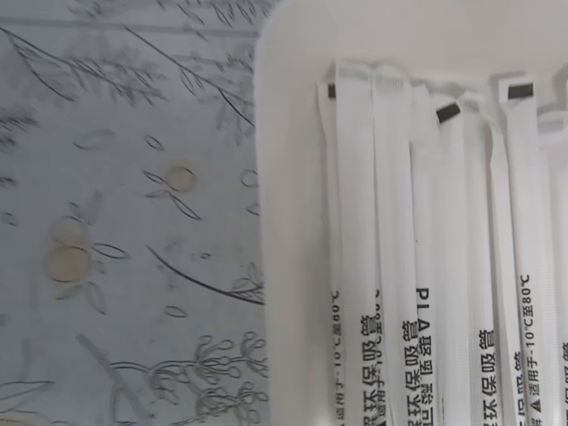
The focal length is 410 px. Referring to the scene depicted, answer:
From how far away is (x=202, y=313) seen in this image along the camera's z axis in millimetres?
151

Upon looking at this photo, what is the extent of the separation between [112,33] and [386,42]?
92 mm

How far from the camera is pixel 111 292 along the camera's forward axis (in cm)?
15.5

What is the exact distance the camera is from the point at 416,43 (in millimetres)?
135

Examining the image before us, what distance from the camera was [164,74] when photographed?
0.532 feet

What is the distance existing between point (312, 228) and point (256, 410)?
6.1 cm

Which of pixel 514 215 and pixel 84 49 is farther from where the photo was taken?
pixel 84 49

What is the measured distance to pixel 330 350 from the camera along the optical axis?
135mm

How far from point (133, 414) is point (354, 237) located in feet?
0.288

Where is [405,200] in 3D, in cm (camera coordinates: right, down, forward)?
(4.2, -0.4, 13.8)

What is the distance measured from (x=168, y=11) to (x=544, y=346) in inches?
6.70

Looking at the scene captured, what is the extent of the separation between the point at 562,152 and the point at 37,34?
0.182 metres

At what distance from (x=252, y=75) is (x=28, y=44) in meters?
0.069

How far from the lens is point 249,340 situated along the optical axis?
14.8cm

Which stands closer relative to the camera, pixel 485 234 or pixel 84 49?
pixel 485 234

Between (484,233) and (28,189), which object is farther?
(28,189)

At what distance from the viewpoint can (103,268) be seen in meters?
0.156

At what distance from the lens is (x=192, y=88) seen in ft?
0.527

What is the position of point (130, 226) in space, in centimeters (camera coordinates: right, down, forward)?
(-4.7, 0.5, 15.7)

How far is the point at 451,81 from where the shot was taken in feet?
0.462

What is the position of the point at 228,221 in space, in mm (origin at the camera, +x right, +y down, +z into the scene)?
(-16, 3, 154)
